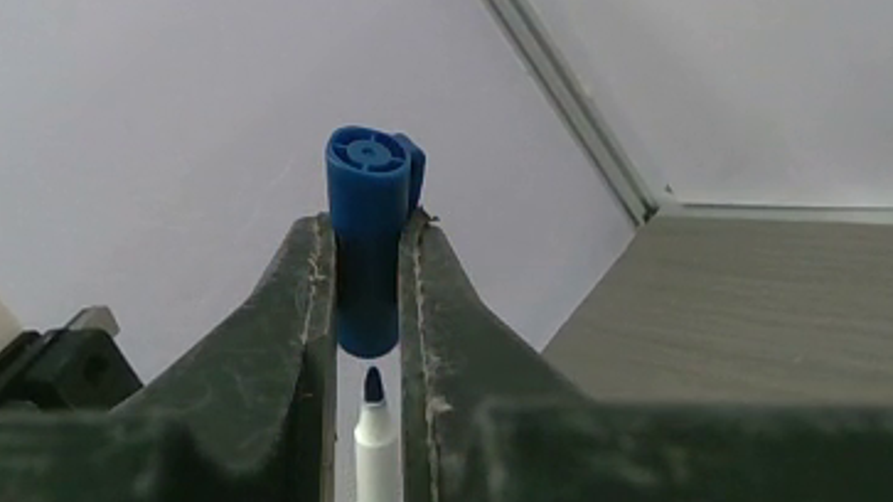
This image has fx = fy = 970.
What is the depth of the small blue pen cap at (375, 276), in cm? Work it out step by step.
Physical size ≈ 3.4 cm
Endpoints: (375, 131), (375, 358)
Size in pixels = 358 − 131 = 227 px
Distance = focal length × physical size ÷ size in pixels = 970 × 3.4 ÷ 227 = 14.5 cm
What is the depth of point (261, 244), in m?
0.88
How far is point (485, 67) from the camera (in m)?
1.01
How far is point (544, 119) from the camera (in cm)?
103.9
